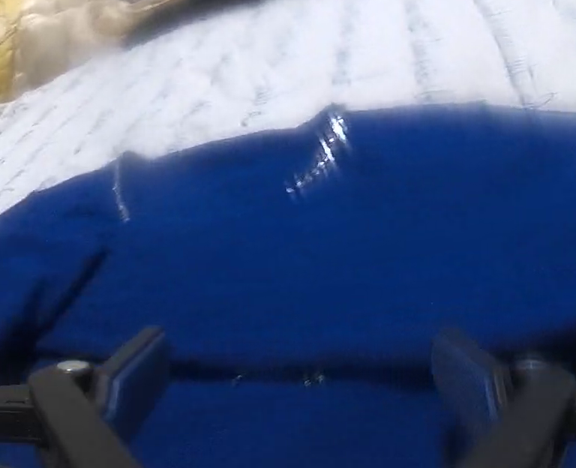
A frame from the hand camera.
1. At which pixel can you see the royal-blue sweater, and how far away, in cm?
(349,228), 26.5 centimetres
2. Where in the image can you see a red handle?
can't see any red handle
